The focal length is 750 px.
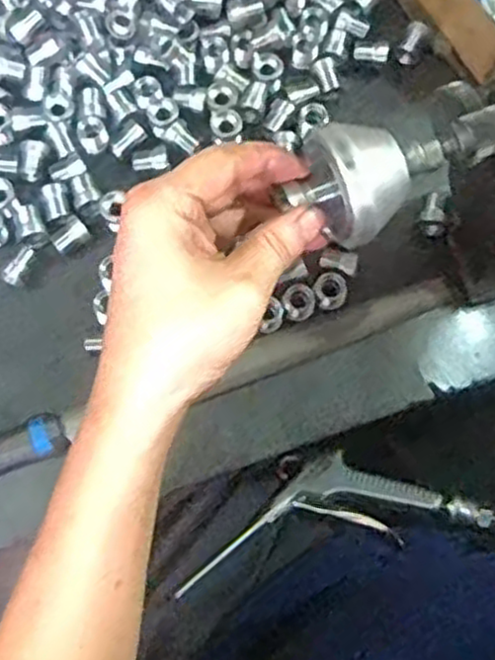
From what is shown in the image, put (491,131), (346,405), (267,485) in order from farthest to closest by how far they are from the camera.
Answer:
(267,485) > (346,405) > (491,131)

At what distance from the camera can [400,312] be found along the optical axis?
18.64 inches

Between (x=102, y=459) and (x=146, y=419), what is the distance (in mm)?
23

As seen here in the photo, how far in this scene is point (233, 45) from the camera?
511 mm

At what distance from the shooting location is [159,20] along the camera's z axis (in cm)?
49.7

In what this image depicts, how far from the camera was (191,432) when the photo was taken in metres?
0.45

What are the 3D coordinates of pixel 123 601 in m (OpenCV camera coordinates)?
(-0.050, 0.109, 0.305)

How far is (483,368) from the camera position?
0.48m

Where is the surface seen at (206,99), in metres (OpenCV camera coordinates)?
(-0.028, -0.156, 0.500)

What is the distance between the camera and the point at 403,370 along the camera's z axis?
18.38 inches

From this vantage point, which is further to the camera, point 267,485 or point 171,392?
point 267,485

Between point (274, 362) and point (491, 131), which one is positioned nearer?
point (491, 131)

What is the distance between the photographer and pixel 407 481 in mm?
582

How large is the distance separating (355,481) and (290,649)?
0.432ft

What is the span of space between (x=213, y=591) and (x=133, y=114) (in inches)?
13.41

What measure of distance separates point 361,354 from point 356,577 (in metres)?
0.18

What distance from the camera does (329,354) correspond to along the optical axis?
468 millimetres

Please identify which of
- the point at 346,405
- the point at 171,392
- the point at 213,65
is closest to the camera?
the point at 171,392

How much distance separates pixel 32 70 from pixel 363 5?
23.5cm

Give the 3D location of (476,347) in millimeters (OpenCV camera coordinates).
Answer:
(142, 10, 477)

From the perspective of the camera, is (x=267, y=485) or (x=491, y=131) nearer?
(x=491, y=131)

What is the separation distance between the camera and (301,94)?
501 mm

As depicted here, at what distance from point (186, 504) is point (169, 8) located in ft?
1.16
